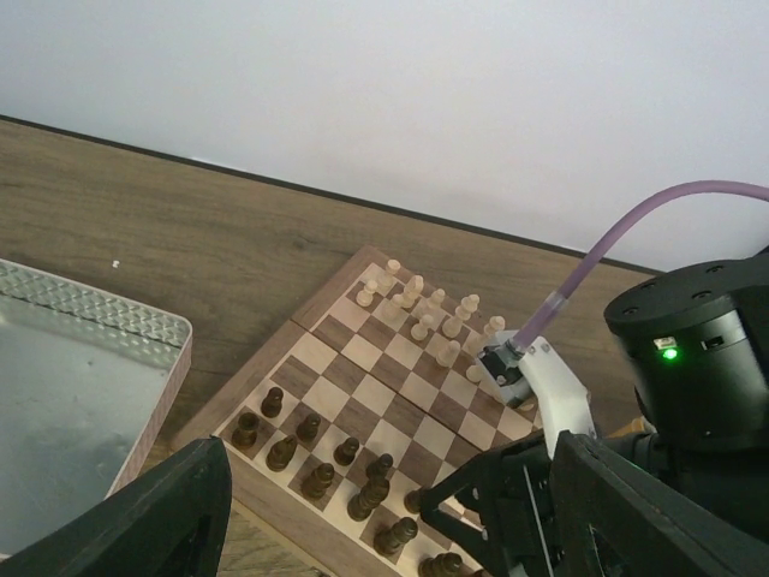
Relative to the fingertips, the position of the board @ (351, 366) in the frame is higher.
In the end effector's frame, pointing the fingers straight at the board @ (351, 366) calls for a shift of 3.4 cm to the left and 15.9 cm down.
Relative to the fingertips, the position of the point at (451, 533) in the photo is lower.
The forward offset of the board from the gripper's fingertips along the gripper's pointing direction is 27.3 cm.
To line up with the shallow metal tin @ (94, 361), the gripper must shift left.
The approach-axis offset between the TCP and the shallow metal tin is 23.0 cm.
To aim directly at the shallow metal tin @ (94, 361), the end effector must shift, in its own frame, down.
